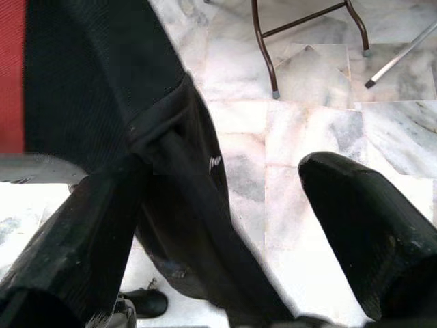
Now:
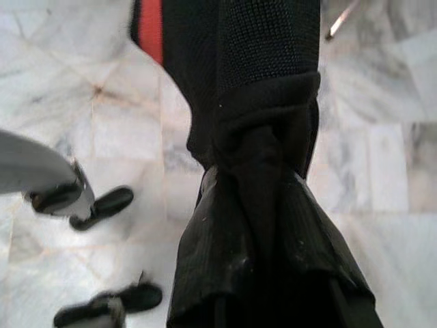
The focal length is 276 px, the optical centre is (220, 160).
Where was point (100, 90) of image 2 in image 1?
hidden
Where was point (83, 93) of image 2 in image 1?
hidden
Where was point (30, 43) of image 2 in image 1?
hidden
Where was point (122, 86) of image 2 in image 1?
hidden
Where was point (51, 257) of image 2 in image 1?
hidden
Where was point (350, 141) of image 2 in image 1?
hidden
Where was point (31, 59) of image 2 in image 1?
hidden
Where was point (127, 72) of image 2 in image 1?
hidden
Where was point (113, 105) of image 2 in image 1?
hidden
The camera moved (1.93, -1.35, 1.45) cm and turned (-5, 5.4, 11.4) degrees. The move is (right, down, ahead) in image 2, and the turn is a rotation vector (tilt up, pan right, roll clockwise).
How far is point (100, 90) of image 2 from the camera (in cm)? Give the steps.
Same point in image 1: hidden, so can't triangulate
Depth by eye ≈ 94.4 cm
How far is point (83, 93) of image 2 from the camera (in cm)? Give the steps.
Same point in image 1: hidden, so can't triangulate
Depth by eye ≈ 94.0 cm
